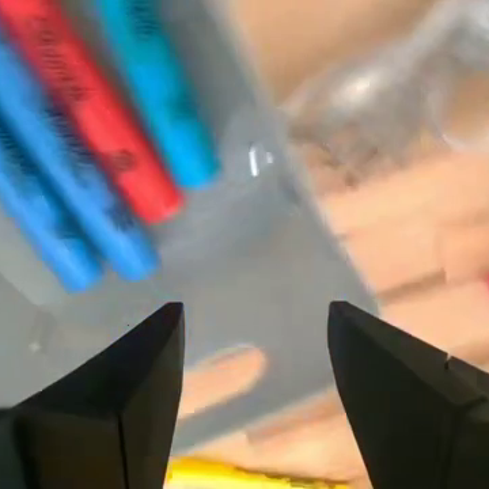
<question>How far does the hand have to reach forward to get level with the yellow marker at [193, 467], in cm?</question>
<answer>10.7 cm.</answer>
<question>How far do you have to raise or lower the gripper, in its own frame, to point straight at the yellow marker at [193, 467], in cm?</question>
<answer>Down by 16.0 cm.</answer>
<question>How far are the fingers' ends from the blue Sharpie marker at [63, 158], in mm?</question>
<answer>91 mm.</answer>
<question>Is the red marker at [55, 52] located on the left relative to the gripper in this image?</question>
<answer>Yes.</answer>
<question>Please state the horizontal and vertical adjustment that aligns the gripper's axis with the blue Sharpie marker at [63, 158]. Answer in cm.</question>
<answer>Left by 6.4 cm and up by 3.3 cm.</answer>
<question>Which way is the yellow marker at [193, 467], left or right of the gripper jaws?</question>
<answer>Left.</answer>
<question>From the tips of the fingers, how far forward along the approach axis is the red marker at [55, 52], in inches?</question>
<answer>2.1 in.</answer>
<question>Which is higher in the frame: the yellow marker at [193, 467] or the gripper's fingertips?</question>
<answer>The gripper's fingertips.</answer>
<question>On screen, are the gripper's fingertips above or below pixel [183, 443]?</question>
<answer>Above.</answer>
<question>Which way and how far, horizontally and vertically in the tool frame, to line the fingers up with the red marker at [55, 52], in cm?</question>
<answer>Left by 6.2 cm and up by 6.6 cm.</answer>
